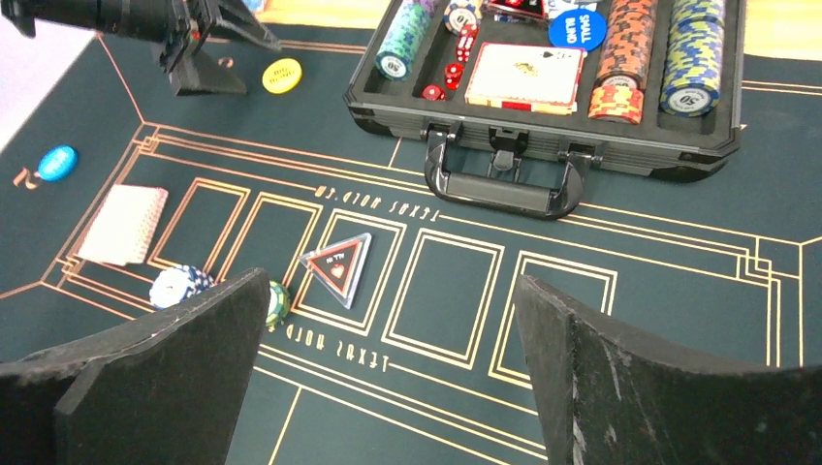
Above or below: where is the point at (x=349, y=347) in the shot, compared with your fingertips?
The point at (x=349, y=347) appears below the fingertips in the shot.
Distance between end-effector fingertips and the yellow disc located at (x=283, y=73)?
My estimate: 44.2 cm.
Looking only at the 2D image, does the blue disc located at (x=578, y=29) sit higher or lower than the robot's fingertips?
The blue disc located at (x=578, y=29) is higher in the 2D image.
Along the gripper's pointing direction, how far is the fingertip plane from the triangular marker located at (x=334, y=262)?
The triangular marker located at (x=334, y=262): 13.9 cm.
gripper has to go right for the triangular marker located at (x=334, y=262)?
No
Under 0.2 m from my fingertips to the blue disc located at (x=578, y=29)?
No
